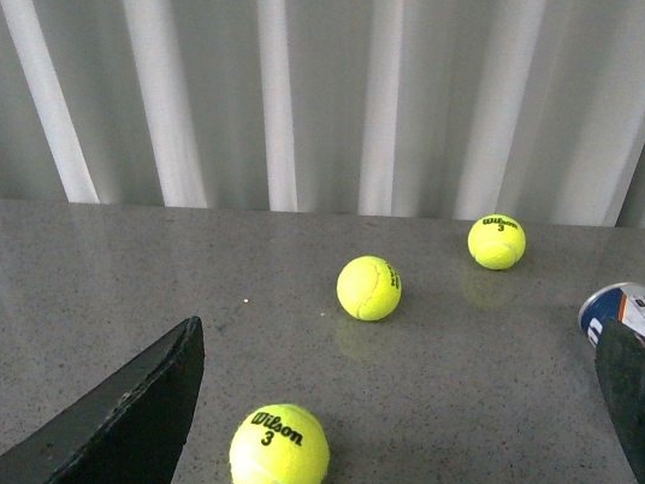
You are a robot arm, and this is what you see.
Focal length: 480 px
<question>Lining up with the ball — what's the left/right and up/down move for the gripper? No need to be exact. Don't use digits.</question>
<answer>six centimetres to the left; twenty-one centimetres down</answer>
<question>left or right for the can</question>
<answer>right</answer>
<question>Could you estimate how far the ball is from the camera? No need to be exact. Don't use digits.</question>
<answer>thirty-one centimetres</answer>
<question>what is distance of the can to the camera
No need to be exact. Don't use digits.</question>
<answer>thirty-nine centimetres</answer>
